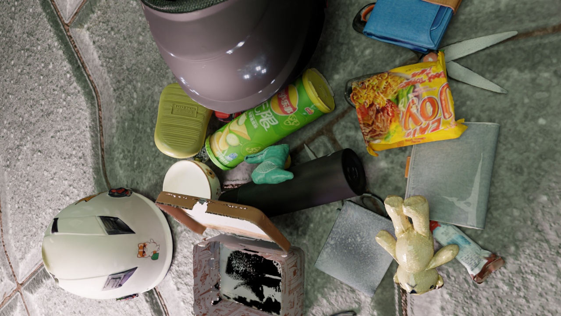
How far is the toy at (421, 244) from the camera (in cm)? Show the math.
Opposite edges: (417, 195), (417, 294)
True size across the line of sight ≈ 12.5 cm
Apparent size = 294 - 195 = 99 px
Focal length ≈ 400 px
Depth = focal length * true size / apparent size = 400 * 12.5 / 99 = 50.5 cm
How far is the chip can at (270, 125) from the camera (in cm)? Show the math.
Opposite edges: (208, 155), (329, 84)
True size across the line of sight ≈ 22.1 cm
Apparent size = sqrt((329 - 208)^2 + (155 - 84)^2) = 140 px
Depth = focal length * true size / apparent size = 400 * 22.1 / 140 = 63.1 cm
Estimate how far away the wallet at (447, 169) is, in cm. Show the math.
Opposite edges: (468, 122), (452, 224)
True size across the line of sight ≈ 13.3 cm
Apparent size = sqrt((468 - 452)^2 + (224 - 122)^2) = 103 px
Depth = focal length * true size / apparent size = 400 * 13.3 / 103 = 51.7 cm
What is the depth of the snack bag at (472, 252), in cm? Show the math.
Opposite edges: (429, 221), (498, 268)
True size across the line of sight ≈ 10.8 cm
Apparent size = sqrt((498 - 429)^2 + (268 - 221)^2) = 83 px
Depth = focal length * true size / apparent size = 400 * 10.8 / 83 = 52.0 cm
